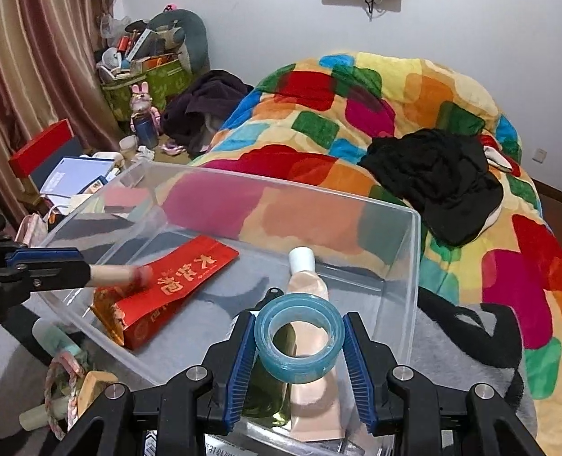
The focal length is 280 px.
Locate the red envelope pack and estimate the distance from the camera (centimeters). (185, 278), 21.6 cm
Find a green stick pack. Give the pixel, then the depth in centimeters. I'd need a view that shows the green stick pack, and this one doesn't.
white cap visible? True or false? true
Point to a blue tape roll. (300, 337)
